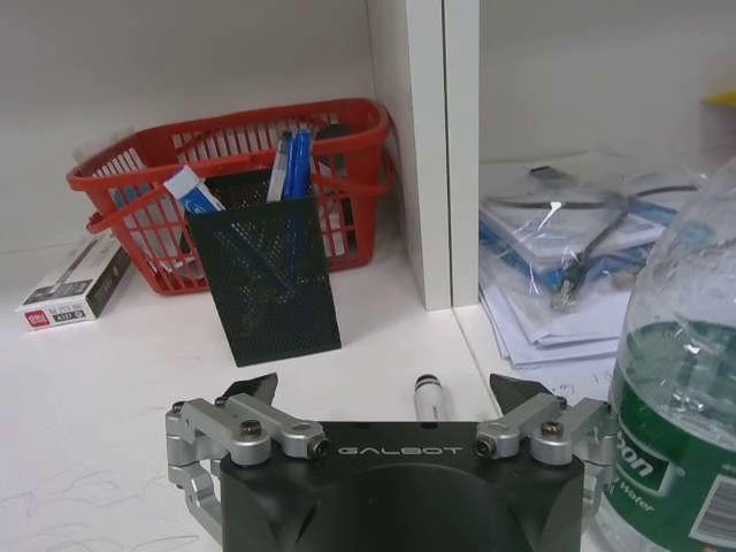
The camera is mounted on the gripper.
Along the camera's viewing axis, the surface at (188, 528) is 21 centimeters out.
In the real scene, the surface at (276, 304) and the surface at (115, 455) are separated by 12 centimeters, point to point.
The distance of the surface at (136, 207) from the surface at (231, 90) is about 19 centimeters.
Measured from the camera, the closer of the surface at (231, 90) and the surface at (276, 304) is the surface at (276, 304).
